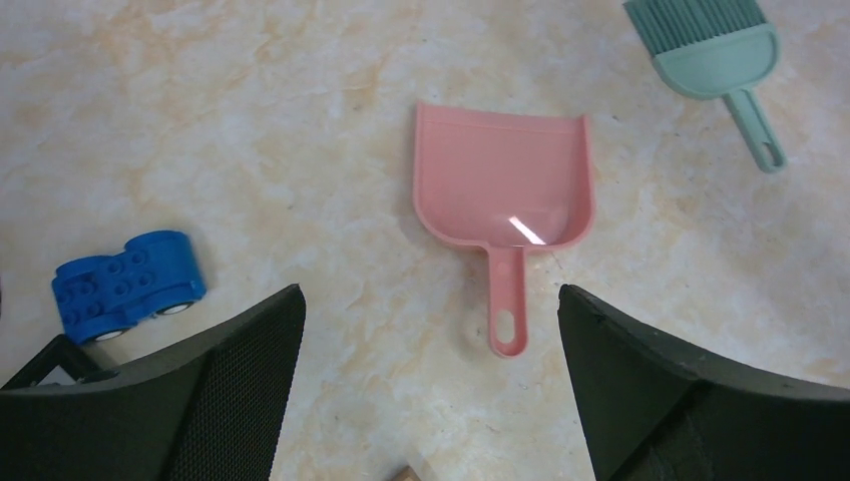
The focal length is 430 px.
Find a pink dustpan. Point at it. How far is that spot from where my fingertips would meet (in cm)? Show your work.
Where the fingertips would meet: at (432, 297), depth ~ 14.9 cm
Pink dustpan: at (503, 177), depth ~ 35.9 cm
Ahead = object depth - fingertip depth = 35.9 - 14.9 = 21.0 cm
Right of the fingertips ~ 5.9 cm
Down from the fingertips ~ -7.1 cm
Distance = sqrt(ahead**2 + right**2 + down**2) = sqrt(21.0**2 + 5.9**2 + (-7.1)**2) = 22.9 cm
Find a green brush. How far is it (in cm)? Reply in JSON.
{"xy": [710, 39], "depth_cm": 39.1}
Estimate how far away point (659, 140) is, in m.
0.37
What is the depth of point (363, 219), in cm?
34.6
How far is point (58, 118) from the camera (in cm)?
34.8
